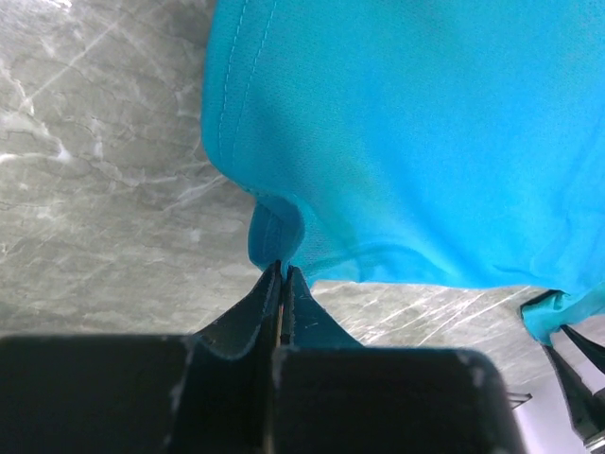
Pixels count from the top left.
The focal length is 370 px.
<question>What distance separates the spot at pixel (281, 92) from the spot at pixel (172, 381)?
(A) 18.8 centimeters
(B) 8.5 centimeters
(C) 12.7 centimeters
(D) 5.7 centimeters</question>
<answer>(C) 12.7 centimeters</answer>
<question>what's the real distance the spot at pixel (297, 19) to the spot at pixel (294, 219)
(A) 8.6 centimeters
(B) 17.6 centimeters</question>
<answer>(A) 8.6 centimeters</answer>
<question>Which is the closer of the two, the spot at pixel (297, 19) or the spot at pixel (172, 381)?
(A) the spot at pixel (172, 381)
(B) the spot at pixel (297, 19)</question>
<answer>(A) the spot at pixel (172, 381)</answer>
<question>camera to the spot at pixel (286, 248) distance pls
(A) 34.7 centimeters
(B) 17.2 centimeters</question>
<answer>(B) 17.2 centimeters</answer>
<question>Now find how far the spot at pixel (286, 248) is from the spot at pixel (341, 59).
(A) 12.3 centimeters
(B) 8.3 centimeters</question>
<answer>(B) 8.3 centimeters</answer>
